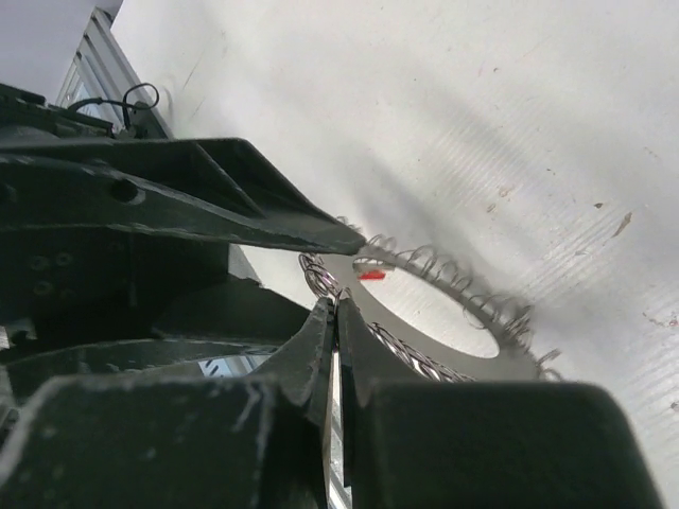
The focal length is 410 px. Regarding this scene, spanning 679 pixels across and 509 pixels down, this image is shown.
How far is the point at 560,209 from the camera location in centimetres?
24.6

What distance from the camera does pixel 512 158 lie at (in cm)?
26.3

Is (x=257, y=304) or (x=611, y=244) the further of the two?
(x=611, y=244)

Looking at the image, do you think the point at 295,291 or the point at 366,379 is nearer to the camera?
the point at 366,379

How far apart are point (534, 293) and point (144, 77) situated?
0.509 metres

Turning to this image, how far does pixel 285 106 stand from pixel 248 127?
4.9 cm

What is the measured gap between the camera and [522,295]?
256 millimetres

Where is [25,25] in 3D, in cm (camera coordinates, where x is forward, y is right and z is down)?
(56.1, -43.1, -31.7)

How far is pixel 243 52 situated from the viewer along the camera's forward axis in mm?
409

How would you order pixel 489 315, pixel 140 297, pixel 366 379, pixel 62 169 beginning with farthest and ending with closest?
pixel 489 315
pixel 140 297
pixel 62 169
pixel 366 379

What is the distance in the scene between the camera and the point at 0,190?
0.377 feet

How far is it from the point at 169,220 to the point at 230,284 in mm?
62

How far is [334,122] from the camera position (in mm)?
343

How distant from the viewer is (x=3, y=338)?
0.147m

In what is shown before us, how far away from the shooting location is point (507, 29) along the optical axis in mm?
267

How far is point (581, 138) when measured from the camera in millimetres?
241

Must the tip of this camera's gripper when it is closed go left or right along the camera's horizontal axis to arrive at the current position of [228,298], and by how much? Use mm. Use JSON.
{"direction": "left", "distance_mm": 48}

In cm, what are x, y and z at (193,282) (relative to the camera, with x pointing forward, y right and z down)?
(19.2, -6.9, 1.2)

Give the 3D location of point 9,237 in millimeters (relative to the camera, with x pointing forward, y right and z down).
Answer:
(133, -108, -7)

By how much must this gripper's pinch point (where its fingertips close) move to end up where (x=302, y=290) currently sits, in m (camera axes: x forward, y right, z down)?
(0.205, -0.031, 0.010)

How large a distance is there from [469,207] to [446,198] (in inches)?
0.70

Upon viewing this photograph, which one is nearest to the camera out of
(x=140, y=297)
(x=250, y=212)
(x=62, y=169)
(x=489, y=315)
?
(x=62, y=169)

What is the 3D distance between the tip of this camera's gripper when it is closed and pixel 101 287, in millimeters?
94

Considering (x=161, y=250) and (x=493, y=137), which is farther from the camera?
(x=493, y=137)

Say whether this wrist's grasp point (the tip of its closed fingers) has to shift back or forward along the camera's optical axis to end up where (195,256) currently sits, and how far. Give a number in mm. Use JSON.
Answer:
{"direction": "forward", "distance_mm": 40}

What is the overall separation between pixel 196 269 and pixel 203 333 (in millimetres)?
45

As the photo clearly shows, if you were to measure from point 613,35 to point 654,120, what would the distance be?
0.183 feet
